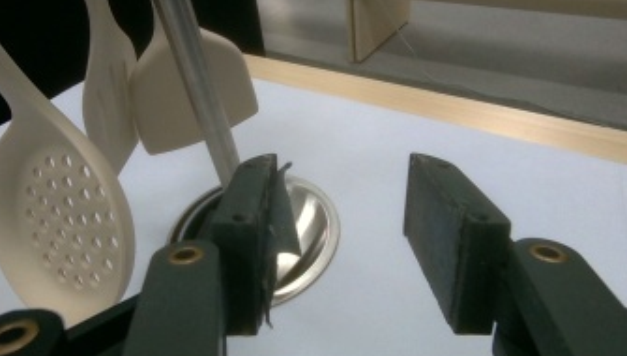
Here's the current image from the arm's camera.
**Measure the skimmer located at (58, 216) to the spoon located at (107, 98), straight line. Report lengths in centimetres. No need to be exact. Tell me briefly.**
Estimated: 9 cm.

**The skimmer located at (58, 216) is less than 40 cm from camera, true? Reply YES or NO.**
YES

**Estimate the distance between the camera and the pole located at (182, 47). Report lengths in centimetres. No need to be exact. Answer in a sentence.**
The camera is 23 cm from the pole located at (182, 47).

